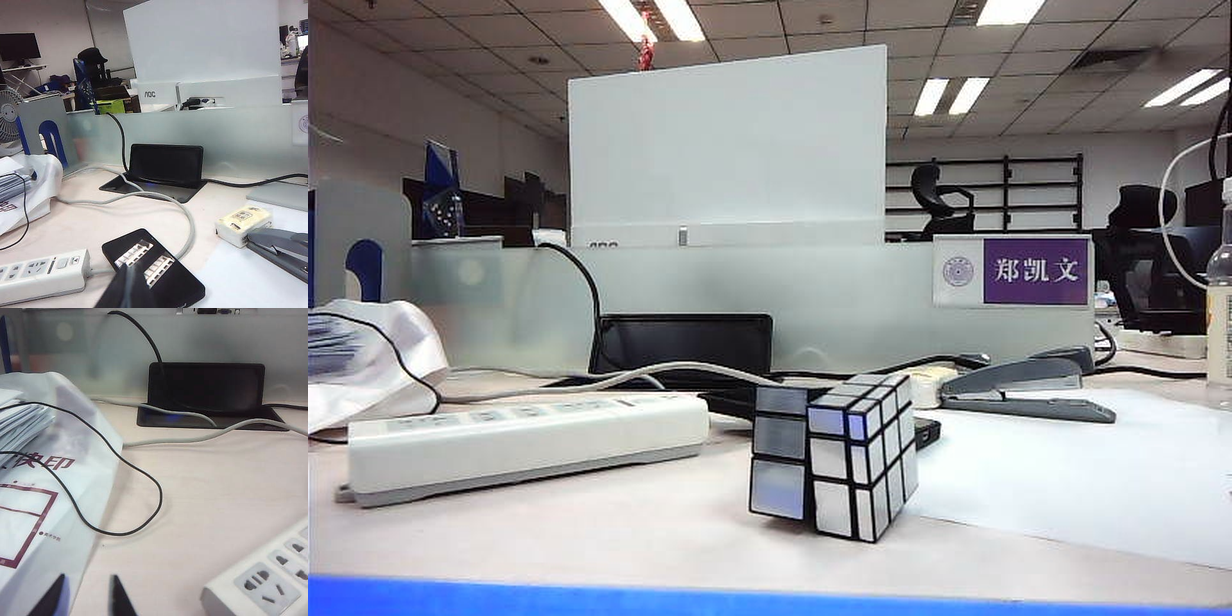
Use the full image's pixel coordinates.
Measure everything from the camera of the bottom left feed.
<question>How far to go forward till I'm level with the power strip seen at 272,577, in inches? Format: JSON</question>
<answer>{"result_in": 3.4}</answer>
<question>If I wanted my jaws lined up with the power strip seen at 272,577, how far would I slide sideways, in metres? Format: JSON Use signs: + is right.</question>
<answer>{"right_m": 0.125}</answer>
